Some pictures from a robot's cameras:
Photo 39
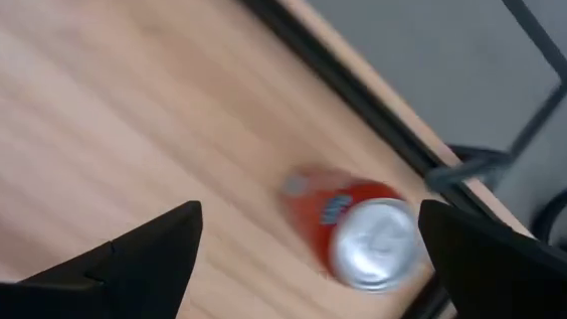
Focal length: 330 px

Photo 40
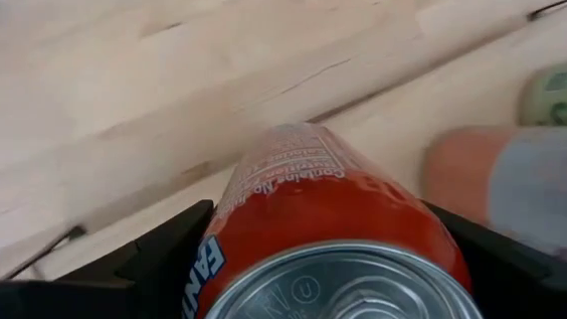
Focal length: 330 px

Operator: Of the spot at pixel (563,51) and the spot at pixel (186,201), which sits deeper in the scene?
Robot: spot at pixel (563,51)
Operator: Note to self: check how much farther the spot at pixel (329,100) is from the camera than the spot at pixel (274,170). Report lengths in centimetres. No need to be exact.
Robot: 16
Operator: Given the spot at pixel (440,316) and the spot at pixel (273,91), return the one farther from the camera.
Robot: spot at pixel (273,91)
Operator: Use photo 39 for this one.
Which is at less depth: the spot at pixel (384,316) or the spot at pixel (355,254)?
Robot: spot at pixel (355,254)
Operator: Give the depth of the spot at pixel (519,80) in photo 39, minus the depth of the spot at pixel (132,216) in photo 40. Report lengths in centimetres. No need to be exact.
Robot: 93
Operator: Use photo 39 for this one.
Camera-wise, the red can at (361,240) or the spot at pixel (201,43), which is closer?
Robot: red can at (361,240)
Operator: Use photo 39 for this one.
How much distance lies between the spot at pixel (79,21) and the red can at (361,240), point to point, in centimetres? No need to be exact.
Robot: 26
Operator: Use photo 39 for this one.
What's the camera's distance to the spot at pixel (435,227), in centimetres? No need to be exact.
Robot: 10
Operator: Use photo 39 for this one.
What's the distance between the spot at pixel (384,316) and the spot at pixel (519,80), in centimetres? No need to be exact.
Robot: 119
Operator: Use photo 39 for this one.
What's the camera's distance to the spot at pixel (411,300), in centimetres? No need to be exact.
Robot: 33
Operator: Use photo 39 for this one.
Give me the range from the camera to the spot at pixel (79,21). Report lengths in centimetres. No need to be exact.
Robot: 24
